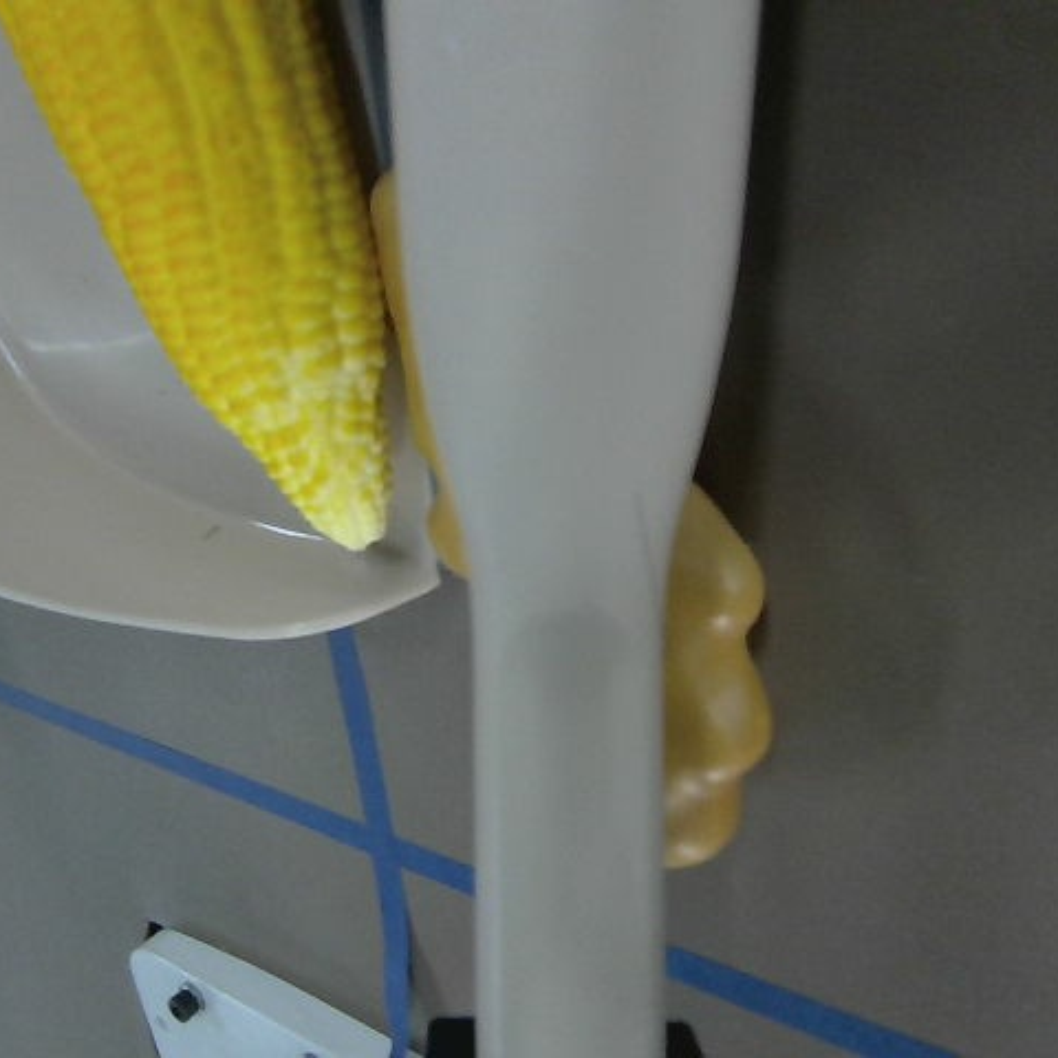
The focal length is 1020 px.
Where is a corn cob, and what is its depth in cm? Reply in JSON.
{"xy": [195, 115], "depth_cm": 16.4}
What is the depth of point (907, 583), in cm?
16.7
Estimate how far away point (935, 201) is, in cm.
14.3
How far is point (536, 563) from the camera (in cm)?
12.4
